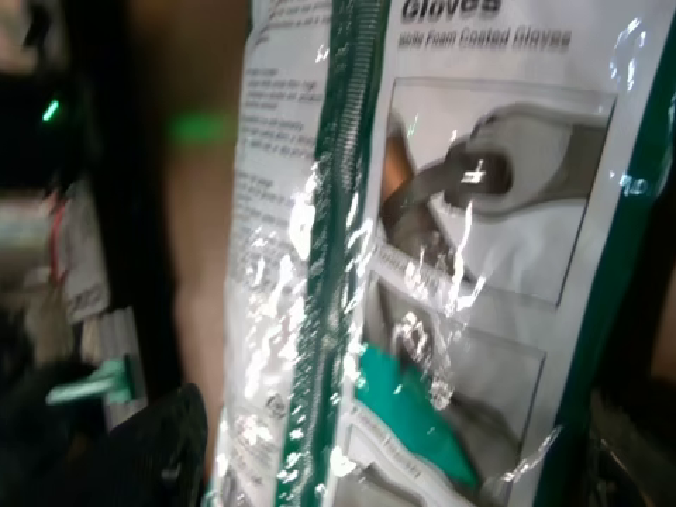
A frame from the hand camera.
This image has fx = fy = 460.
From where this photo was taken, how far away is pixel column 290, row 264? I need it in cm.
13.7

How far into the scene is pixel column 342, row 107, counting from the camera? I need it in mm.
120

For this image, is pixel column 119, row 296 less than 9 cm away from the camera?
No.

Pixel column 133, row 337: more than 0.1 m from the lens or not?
Yes.

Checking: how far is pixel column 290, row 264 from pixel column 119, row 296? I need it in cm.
12.7

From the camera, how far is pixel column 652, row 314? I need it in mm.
80

